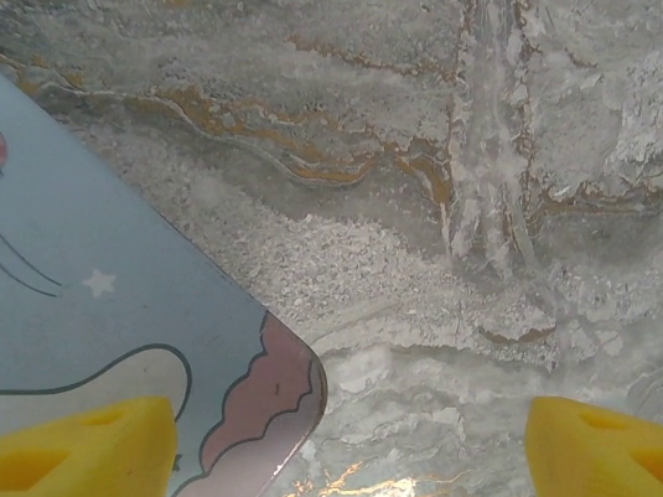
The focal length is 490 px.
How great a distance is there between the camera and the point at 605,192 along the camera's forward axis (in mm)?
232

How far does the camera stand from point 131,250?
10.6 centimetres

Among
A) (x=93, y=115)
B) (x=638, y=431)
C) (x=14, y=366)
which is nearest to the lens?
(x=638, y=431)

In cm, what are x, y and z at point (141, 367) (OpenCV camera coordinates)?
(-4.1, 2.6, 10.6)

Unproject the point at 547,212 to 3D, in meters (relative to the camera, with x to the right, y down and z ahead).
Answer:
(0.100, -0.017, 0.223)

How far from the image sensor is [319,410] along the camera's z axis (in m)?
0.12

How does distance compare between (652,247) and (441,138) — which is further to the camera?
(652,247)

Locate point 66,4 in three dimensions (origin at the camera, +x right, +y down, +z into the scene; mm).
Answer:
(-95, -88, 174)

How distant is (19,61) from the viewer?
169 mm

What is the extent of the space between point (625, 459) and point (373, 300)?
0.14 metres

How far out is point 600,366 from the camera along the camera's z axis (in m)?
0.23

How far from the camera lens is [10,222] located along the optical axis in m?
0.10

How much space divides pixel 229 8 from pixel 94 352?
0.475 ft

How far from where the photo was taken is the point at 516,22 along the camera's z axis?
0.732ft

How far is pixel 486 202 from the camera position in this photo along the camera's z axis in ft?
0.70

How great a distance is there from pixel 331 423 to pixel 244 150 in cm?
11.2

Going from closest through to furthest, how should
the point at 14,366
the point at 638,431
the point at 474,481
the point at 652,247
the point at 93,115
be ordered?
the point at 638,431, the point at 14,366, the point at 93,115, the point at 474,481, the point at 652,247

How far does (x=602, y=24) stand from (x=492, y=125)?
87 mm

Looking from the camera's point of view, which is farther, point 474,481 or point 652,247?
point 652,247

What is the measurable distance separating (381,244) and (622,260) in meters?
0.13

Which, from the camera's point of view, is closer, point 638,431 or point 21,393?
point 638,431

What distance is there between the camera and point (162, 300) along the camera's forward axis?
0.352ft

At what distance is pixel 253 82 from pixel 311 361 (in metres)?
0.12
